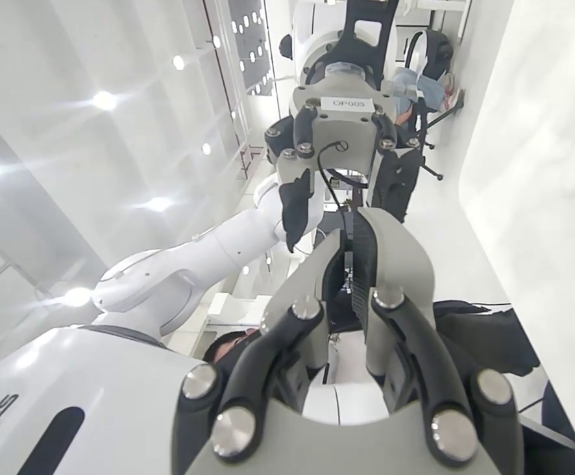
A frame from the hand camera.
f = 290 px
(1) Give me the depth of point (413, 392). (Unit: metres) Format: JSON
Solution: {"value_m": 0.07}
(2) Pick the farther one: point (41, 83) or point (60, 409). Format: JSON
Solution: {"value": "point (41, 83)"}
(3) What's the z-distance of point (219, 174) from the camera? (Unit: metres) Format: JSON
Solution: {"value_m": 6.03}
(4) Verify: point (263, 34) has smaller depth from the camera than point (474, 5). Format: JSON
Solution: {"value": false}
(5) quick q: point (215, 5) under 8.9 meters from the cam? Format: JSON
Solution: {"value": true}
